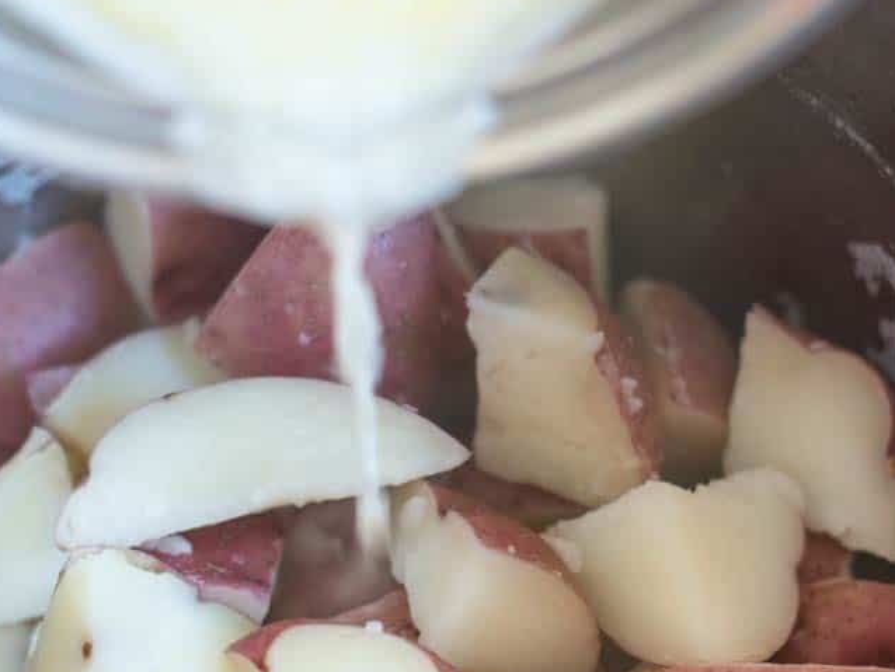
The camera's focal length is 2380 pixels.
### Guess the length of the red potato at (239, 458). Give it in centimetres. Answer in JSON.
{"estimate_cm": 5.7}

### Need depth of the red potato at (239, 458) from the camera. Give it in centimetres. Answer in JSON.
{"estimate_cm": 33.7}

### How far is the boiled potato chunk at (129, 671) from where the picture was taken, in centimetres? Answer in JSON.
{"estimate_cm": 32.1}

